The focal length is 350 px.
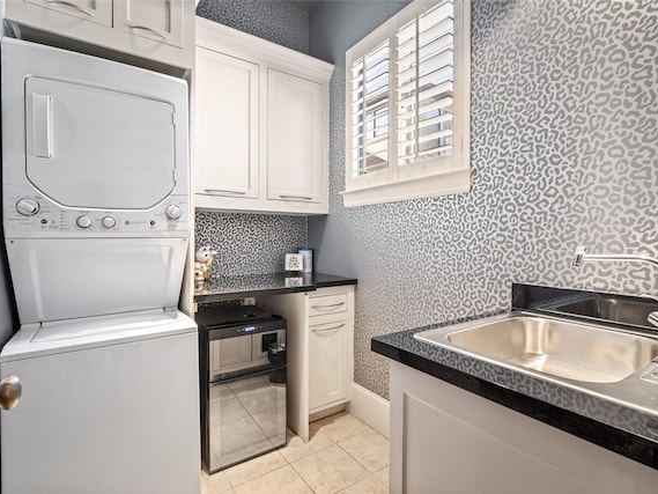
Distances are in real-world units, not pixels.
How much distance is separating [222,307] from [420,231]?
141cm

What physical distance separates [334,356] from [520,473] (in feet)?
5.52

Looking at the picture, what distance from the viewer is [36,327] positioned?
4.50 ft

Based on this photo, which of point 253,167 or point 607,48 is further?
point 253,167

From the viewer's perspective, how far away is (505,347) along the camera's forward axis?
132 cm

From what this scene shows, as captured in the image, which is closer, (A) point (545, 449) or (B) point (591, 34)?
(A) point (545, 449)

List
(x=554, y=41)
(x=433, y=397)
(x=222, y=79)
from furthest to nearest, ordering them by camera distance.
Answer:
1. (x=222, y=79)
2. (x=554, y=41)
3. (x=433, y=397)

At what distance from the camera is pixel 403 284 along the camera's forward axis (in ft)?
6.82

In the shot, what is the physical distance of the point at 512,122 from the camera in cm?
152

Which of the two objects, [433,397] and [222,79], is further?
[222,79]

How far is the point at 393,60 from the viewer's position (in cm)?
208

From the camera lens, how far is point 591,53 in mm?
1269

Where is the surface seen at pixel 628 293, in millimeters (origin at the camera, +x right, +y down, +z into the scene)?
(1021, 158, 1189)

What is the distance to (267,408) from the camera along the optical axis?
2.04 meters

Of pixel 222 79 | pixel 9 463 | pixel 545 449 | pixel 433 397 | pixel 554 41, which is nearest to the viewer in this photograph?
pixel 545 449

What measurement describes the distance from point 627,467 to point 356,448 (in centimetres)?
171

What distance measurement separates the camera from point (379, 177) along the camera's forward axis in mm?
2189

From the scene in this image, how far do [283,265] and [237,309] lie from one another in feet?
2.05

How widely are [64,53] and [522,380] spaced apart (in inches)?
74.2

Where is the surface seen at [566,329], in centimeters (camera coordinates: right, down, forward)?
(86, 30, 126)

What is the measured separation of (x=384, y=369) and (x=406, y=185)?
1.16 metres

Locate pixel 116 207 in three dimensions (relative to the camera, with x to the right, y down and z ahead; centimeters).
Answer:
(-90, -17, 146)

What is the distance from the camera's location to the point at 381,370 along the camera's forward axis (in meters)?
2.24
